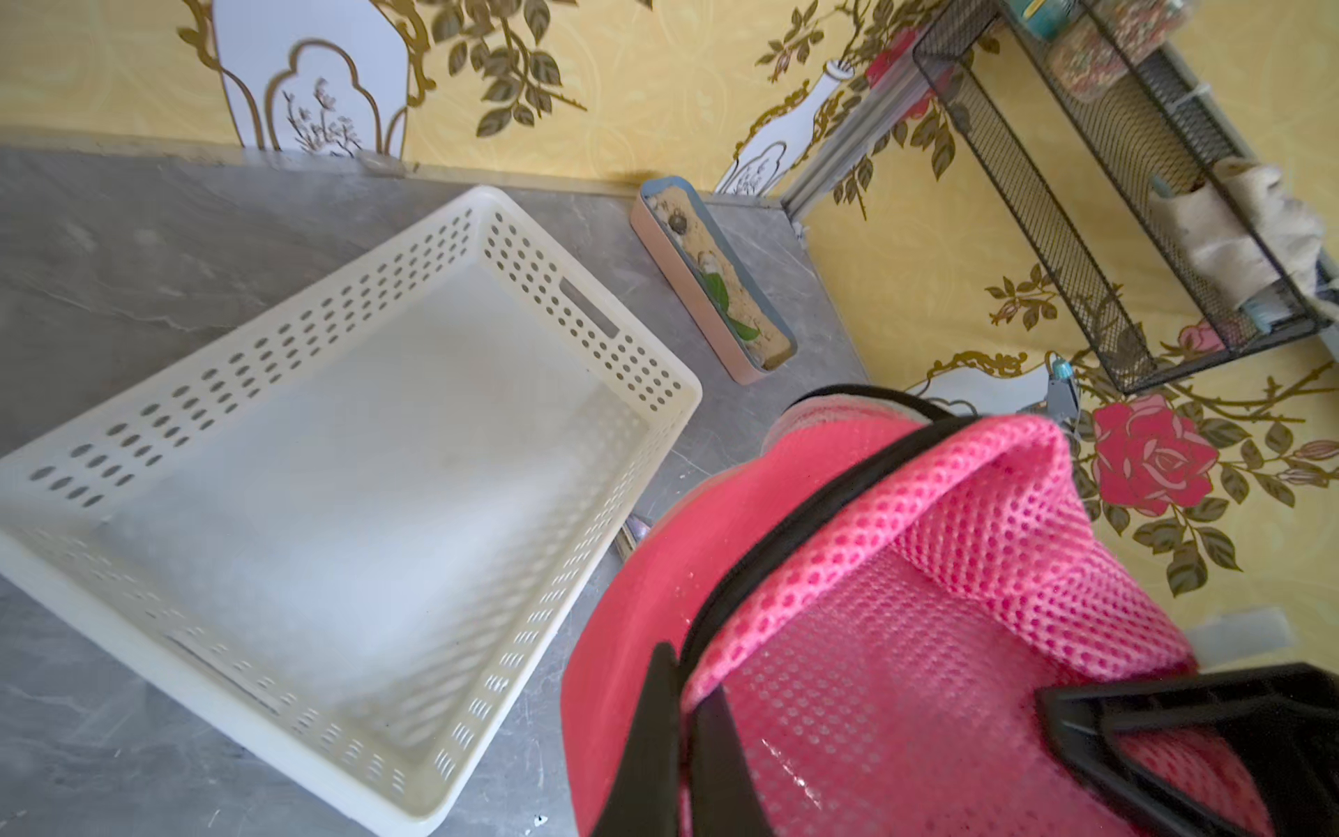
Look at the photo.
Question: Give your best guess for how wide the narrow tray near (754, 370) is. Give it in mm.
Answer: I'd say 93 millimetres.

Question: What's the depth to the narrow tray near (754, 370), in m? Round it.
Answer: I'd estimate 0.55 metres.

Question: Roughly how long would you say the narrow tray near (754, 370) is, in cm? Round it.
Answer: close to 27 centimetres

